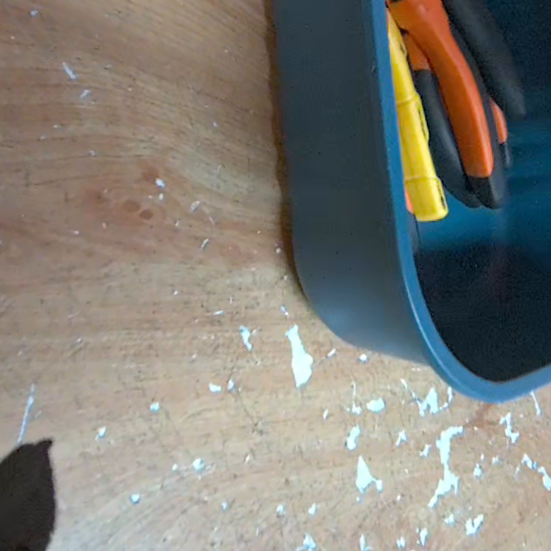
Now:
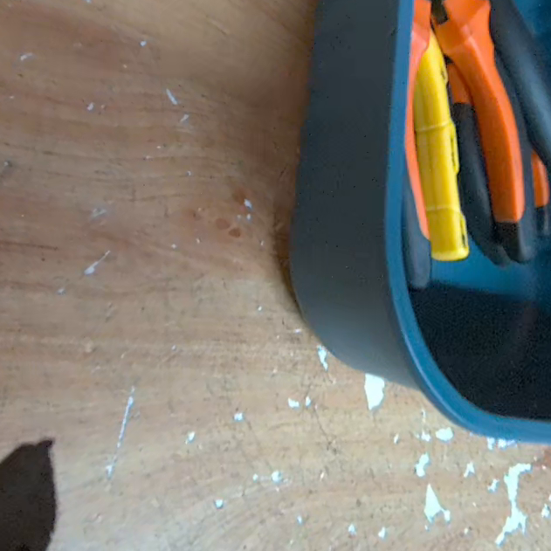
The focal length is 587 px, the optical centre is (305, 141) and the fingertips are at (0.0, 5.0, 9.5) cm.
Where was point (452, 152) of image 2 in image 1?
[420, 121]
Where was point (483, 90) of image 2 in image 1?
[441, 57]
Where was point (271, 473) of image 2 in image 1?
[192, 461]
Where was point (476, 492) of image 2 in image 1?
[408, 459]
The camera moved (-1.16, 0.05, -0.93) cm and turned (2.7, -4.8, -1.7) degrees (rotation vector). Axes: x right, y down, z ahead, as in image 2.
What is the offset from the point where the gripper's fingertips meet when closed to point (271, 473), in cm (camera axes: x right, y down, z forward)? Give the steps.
In image 1: (192, 461)
Lens distortion: small
With the camera's turn undone = (192, 461) rotated by (-2.7, 4.8, 1.7) degrees = (230, 490)
Disparity in x = 230 - 271 = -41 px
Pixels from centre = 230 - 305 = -75 px
Depth = (focal length * move right - pixels from centre * move ahead) / disparity = (587 * (-1.16) - (-75) * (-0.93)) / (-41) = (-680.92 - 69.75) / (-41) = -750.67 / (-41) = 18.3 cm
Right of the camera ≈ -1.1 cm
Down from the camera ≈ 9.7 cm
Offset = (right, down, depth) - fingertips = (-1.1, 9.7, 18.3) - (0.0, 5.0, 9.5) = (-1.1, 4.7, 8.8) cm
Between the fingers? no
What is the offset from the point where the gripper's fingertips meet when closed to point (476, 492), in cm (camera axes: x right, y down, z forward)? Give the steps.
In image 1: (408, 459)
Lens distortion: small
With the camera's turn undone = (408, 459) rotated by (-2.7, 4.8, 1.7) degrees = (453, 506)
Disparity in x = 453 - 476 = -23 px
Pixels from centre = 453 - 305 = 148 px
Depth = (focal length * move right - pixels from centre * move ahead) / disparity = (587 * (-1.16) - 148 * (-0.93)) / (-23) = (-680.92 - (-137.64)) / (-23) = -543.28 / (-23) = 23.6 cm
Right of the camera ≈ 6.9 cm
Down from the camera ≈ 13.2 cm
Offset = (right, down, depth) - fingertips = (6.9, 13.2, 23.6) - (0.0, 5.0, 9.5) = (6.9, 8.2, 14.1) cm
Between the fingers? no
